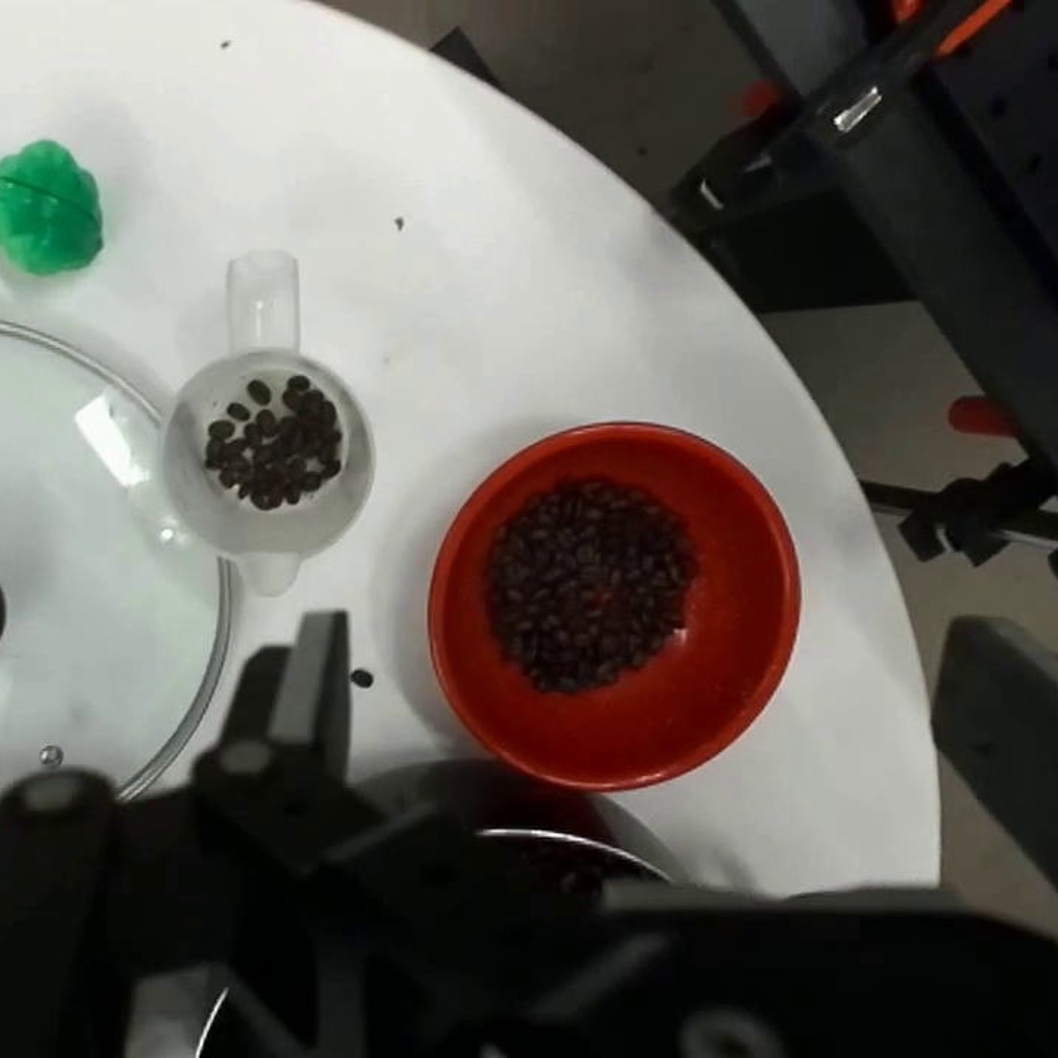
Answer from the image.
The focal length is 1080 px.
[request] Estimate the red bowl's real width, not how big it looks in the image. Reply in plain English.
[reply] roughly 17 cm
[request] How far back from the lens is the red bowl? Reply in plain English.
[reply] The depth is 52 cm.
